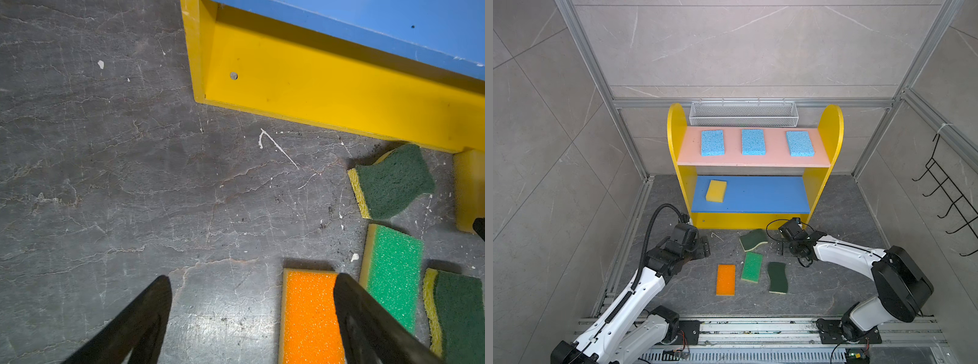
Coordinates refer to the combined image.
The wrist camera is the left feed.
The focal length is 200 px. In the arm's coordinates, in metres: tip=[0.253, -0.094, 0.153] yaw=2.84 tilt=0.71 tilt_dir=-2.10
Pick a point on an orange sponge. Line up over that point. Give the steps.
Orange sponge: at (307, 315)
Going straight down, the gripper lands at: (227, 251)
Gap right in the image ≈ 0.086 m
Gap up in the image ≈ -0.060 m
Image right, in the arm's axes = (cos(yaw), sin(yaw)) = (cos(2.84), sin(2.84)) = (-0.955, 0.297)
Image up, in the arm's axes = (-sin(yaw), cos(yaw)) = (-0.297, -0.955)
Move = gap right × image right + gap up × image up = 0.086 × (-0.955, 0.297) + (-0.060) × (-0.297, -0.955) = (-0.064, 0.083) m
New position = tip + move = (0.253, -0.094) + (-0.064, 0.083) = (0.189, -0.011) m
Length of the move = √((-0.064)² + 0.083²) = 0.105 m
Lined up before the move (within 0.02 m)? 0.105 ≥ 0.02, so no
